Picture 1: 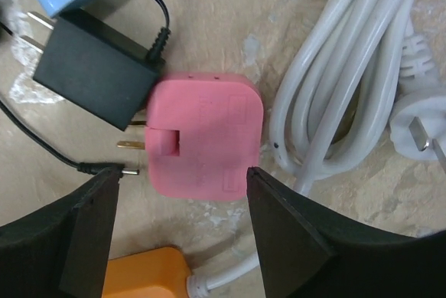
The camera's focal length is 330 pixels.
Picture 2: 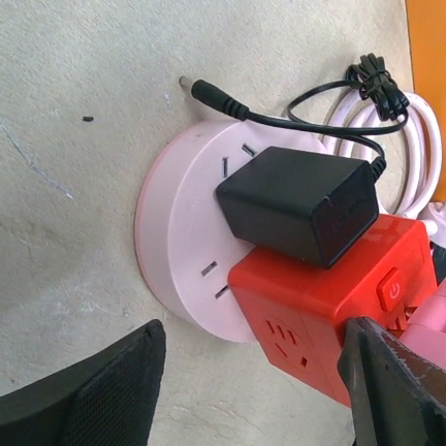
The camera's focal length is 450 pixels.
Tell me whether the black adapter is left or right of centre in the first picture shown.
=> left
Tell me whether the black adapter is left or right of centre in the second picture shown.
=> right
